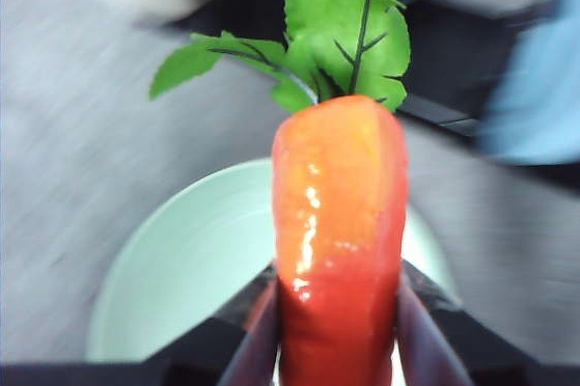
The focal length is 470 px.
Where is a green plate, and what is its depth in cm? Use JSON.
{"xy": [204, 243], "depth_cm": 31.3}
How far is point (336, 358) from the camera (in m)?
0.106
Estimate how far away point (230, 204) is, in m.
0.323
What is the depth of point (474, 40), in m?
0.344
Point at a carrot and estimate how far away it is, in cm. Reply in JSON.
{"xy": [338, 149], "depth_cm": 11.1}
